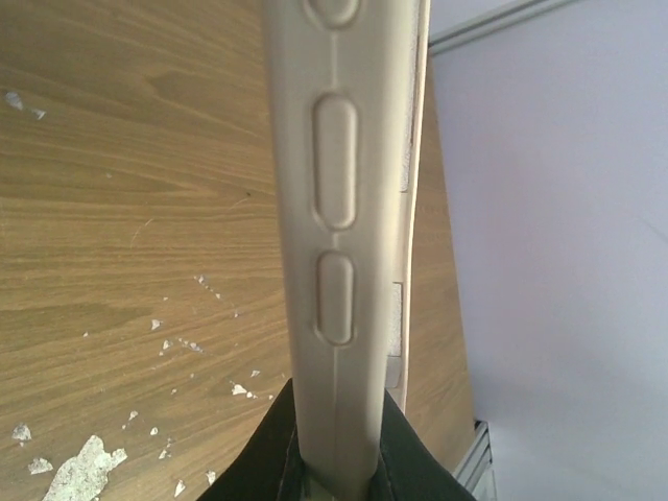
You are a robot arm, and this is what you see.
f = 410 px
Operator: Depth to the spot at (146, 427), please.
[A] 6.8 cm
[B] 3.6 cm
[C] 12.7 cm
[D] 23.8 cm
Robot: D
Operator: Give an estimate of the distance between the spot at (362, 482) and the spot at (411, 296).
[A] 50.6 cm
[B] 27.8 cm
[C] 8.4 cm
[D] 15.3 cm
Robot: A
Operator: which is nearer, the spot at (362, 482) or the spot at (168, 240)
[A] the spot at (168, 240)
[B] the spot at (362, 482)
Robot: B
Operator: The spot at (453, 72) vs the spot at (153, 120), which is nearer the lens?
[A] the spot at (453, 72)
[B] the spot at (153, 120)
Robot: B
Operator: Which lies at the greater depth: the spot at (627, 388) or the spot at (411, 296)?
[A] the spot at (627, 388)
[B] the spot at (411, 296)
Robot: A
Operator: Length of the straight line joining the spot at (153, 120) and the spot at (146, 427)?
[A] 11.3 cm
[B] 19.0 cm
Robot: B
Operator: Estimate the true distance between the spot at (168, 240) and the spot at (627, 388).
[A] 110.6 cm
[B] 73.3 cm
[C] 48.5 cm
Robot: B
